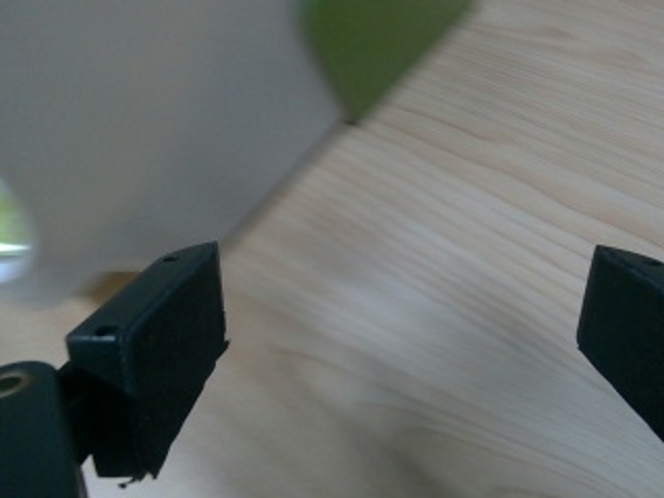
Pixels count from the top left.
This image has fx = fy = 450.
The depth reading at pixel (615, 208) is 7 inches.
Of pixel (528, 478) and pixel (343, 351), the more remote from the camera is pixel (343, 351).
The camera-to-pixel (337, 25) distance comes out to 6 inches.
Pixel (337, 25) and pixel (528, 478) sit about 6 inches from each other.
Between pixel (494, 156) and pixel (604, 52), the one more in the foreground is pixel (494, 156).
